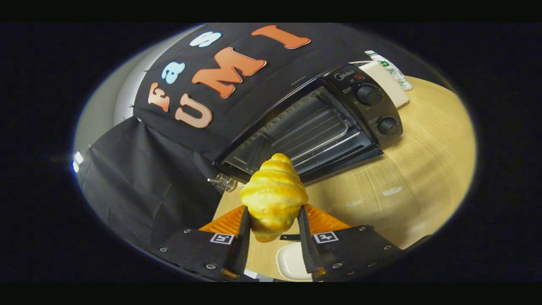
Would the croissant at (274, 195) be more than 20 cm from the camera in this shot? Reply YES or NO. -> NO
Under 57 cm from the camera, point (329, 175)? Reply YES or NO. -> YES
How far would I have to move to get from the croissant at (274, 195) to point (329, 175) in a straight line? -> About 17.5 cm
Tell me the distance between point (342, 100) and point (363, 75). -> About 5.2 cm
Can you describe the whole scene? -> Through a round fisheye view, a two-fingered gripper with orange fingertips holds a golden croissant above a light wooden surface. A black toaster oven with knobs sits ahead, and a dark cloth backdrop behind it carries colourful letters. The corners of the image are black.
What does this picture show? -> A robotic gripper holds a croissant in front of a black toaster oven on a wooden table.
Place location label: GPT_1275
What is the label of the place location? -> The place location label is GPT_1275.
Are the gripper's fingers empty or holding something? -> They are holding something between them.
